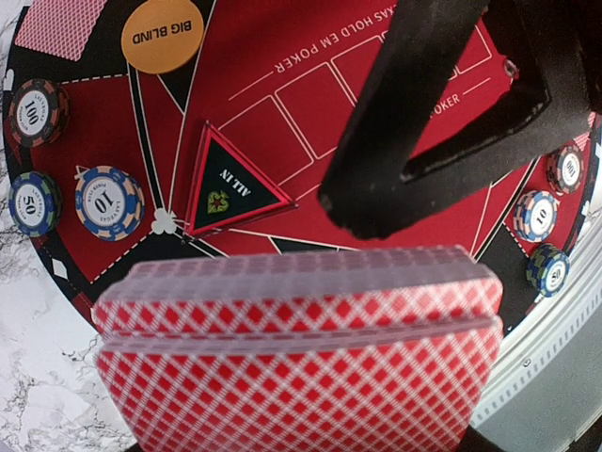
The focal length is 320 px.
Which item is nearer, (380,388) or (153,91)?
(380,388)

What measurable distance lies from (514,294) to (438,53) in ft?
0.836

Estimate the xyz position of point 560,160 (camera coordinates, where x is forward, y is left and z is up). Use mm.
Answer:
(187, -196, 55)

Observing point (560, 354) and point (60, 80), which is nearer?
point (60, 80)

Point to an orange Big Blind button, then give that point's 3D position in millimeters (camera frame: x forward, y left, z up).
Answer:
[163, 36], at (140, 79, 108)

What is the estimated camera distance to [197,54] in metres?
0.150

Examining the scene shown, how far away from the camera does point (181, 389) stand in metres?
0.039

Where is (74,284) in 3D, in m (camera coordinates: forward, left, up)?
(0.173, 0.156, -0.035)

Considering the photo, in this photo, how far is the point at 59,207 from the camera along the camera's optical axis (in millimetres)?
153

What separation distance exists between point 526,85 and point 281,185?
13.6cm

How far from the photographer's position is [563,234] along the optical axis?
0.222 m

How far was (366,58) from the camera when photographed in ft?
0.538

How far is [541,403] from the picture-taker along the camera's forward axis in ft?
0.990

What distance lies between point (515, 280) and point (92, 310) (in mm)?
324

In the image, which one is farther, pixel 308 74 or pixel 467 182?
pixel 308 74

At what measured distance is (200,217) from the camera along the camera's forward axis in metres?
0.171

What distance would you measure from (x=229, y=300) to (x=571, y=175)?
0.907 ft

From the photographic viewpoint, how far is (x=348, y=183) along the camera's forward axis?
2.18 inches
